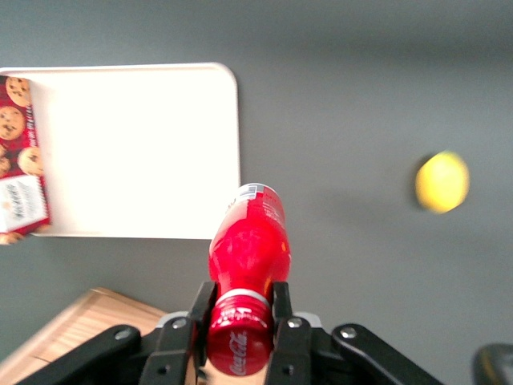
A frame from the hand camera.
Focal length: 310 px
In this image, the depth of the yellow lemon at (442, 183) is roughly forty-three centimetres.
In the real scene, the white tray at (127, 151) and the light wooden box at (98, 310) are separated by twenty-seven centimetres, point to point.
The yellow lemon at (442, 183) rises four centimetres from the table.
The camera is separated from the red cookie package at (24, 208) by forty-five centimetres.
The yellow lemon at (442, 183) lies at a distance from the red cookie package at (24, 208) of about sixty centimetres.
